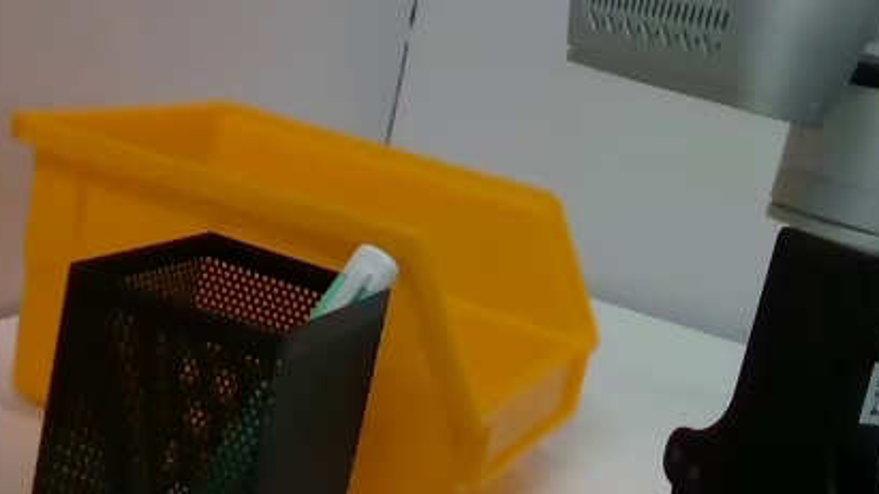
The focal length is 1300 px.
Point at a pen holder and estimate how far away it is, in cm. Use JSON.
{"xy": [191, 480], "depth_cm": 37.8}
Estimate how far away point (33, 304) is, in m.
0.533
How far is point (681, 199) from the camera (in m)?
0.899
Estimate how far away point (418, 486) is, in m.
0.487
